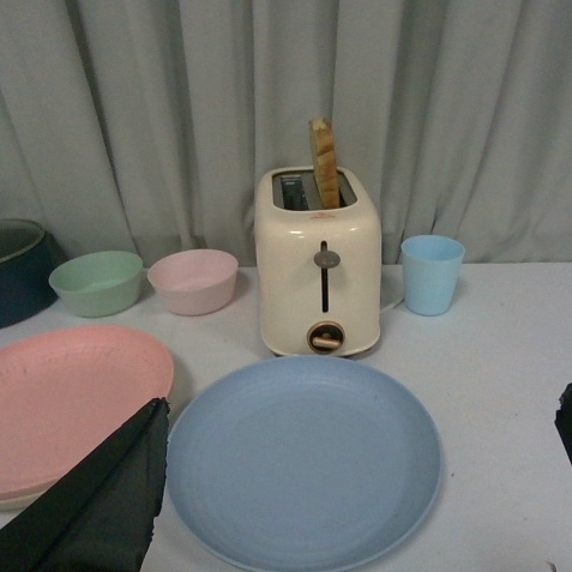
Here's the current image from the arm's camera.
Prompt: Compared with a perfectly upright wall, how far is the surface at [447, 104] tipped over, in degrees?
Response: Approximately 1 deg

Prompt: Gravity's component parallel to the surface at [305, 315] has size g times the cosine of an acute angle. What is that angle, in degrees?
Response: Approximately 3 deg

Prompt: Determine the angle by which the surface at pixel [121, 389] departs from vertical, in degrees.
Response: Approximately 89 deg

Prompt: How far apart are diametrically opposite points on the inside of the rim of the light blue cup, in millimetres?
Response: Approximately 65 mm

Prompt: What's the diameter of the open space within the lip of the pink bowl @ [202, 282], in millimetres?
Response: Approximately 106 mm

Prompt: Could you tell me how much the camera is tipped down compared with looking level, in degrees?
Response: Approximately 30 deg

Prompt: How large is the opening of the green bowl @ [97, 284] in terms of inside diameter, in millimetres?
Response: Approximately 106 mm

